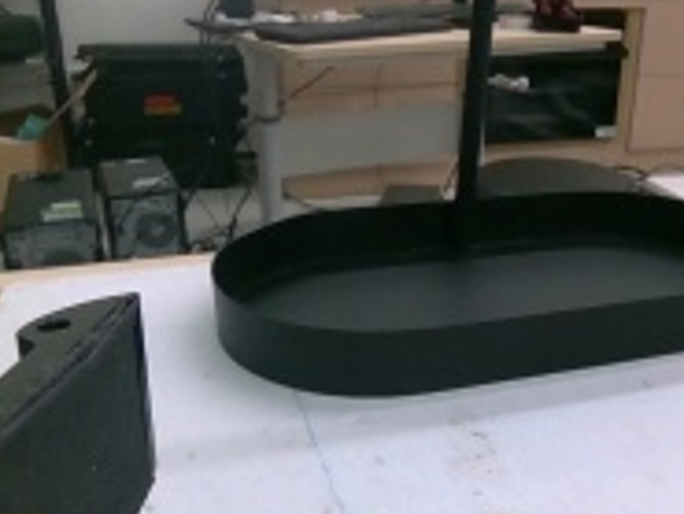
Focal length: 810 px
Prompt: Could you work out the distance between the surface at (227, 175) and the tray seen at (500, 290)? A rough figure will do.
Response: about 2.52 meters

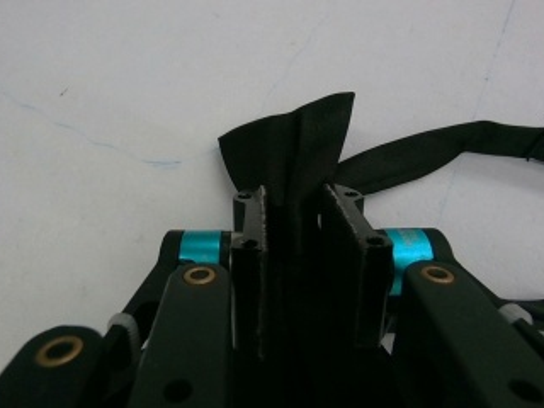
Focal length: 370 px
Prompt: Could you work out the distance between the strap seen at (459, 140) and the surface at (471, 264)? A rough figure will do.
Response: about 0.04 meters

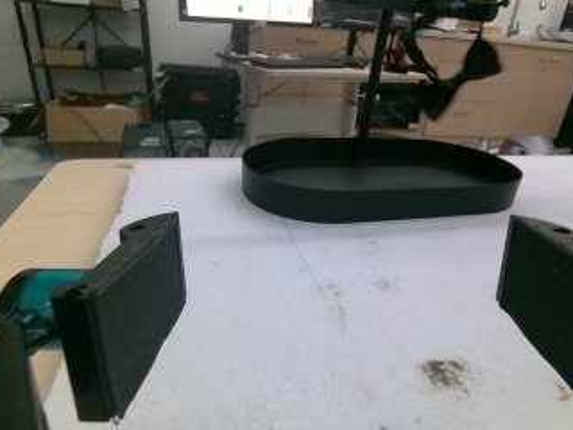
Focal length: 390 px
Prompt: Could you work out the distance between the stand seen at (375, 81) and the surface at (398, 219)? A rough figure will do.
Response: about 0.17 meters

